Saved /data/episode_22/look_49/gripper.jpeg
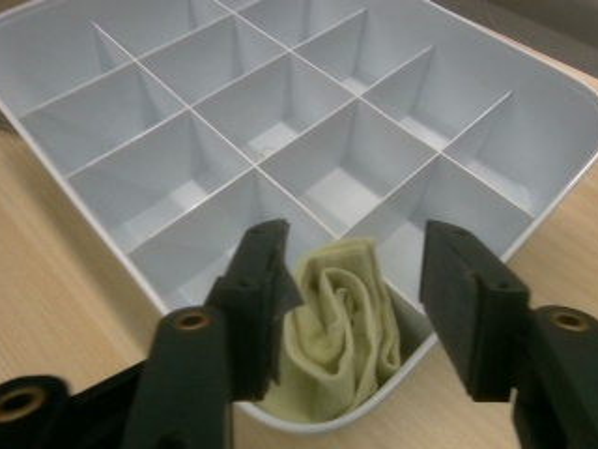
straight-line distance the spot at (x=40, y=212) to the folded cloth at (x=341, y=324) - 226 mm.
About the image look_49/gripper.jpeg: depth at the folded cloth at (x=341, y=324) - 160 mm.
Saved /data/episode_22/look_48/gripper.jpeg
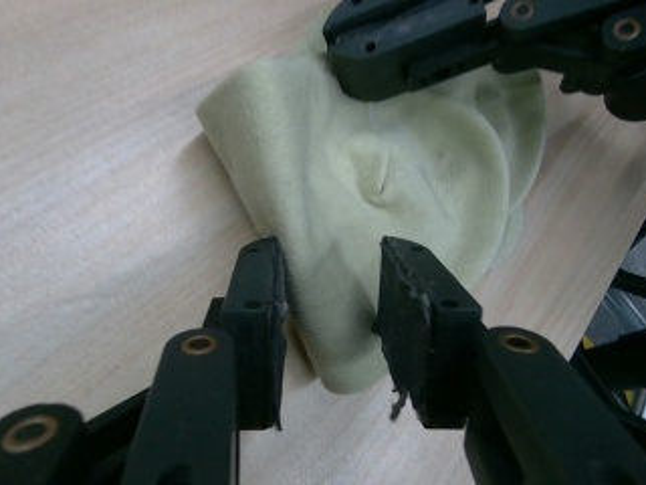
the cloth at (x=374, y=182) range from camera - 115 mm.
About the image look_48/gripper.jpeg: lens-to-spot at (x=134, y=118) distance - 114 mm.
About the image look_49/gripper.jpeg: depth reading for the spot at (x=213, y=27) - 287 mm.
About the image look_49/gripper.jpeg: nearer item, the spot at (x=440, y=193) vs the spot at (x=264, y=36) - The spot at (x=440, y=193).
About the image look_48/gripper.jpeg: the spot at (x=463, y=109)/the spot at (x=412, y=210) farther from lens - The spot at (x=463, y=109).
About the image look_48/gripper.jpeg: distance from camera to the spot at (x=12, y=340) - 88 mm.
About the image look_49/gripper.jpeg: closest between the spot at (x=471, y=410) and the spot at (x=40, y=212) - The spot at (x=471, y=410).
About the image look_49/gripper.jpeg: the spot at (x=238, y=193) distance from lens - 218 mm.
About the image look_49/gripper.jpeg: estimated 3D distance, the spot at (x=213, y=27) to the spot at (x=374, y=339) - 242 mm.
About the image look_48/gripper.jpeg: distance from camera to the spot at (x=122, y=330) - 99 mm.
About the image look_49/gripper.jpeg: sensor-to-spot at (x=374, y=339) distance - 157 mm.
